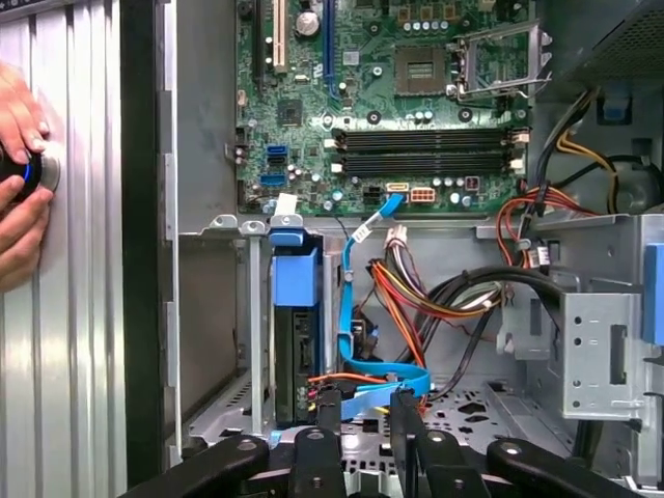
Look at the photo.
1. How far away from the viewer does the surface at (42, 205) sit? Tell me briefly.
384 mm or so.
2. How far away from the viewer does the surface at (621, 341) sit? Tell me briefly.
193 mm or so.
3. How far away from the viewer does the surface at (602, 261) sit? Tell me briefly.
225 mm or so.
